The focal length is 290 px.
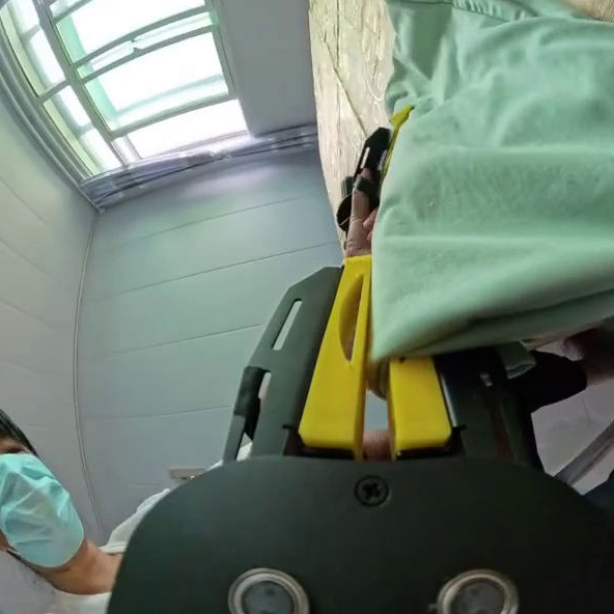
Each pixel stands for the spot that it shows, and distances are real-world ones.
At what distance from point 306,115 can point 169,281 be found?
2074 mm

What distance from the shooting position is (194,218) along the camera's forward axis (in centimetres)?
288.5

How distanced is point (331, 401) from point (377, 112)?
0.63m

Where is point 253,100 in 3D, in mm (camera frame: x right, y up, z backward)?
(-595, 1850, -2262)

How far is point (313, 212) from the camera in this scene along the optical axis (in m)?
2.70

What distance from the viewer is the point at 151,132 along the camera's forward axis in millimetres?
2570

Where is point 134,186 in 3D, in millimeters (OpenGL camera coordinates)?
(-2043, 1268, -2898)

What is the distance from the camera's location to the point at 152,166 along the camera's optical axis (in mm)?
2763

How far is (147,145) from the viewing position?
2.73 metres

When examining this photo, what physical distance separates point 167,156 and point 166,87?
73.2 centimetres

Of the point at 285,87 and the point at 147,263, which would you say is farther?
the point at 147,263

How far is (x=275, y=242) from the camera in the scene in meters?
2.66

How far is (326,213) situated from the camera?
2.65 meters

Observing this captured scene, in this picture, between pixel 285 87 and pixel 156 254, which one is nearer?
pixel 285 87

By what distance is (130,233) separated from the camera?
296.6cm

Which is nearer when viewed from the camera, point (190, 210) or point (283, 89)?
point (283, 89)

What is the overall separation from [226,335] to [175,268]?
0.89 metres

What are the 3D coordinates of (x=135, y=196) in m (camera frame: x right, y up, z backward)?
(-2.127, 1.217, -3.084)

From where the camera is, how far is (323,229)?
2.63m

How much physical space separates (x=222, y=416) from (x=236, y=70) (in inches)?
111.24

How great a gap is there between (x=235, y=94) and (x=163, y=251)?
1.65m
